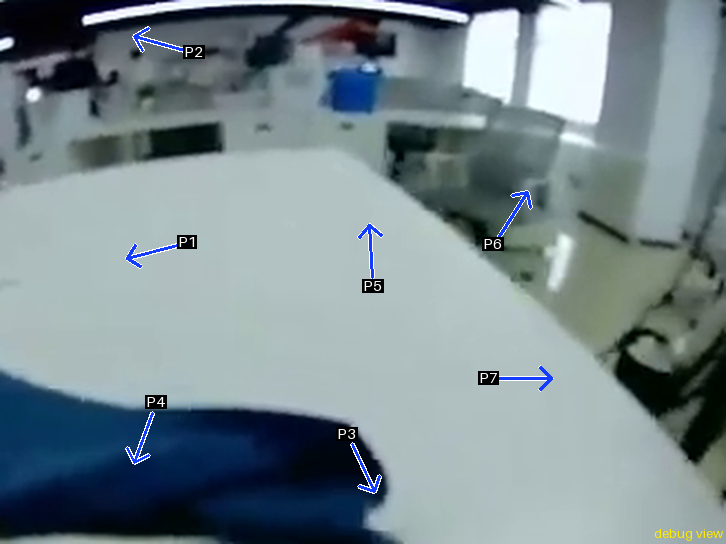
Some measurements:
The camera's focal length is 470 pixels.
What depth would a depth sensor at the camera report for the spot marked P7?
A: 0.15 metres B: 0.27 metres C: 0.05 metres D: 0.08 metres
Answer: B: 0.27 metres
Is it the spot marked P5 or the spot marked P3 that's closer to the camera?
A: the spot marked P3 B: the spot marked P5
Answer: A: the spot marked P3
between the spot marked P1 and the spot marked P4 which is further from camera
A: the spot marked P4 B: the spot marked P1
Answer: B: the spot marked P1
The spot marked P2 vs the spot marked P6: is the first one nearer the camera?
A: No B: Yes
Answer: A: No
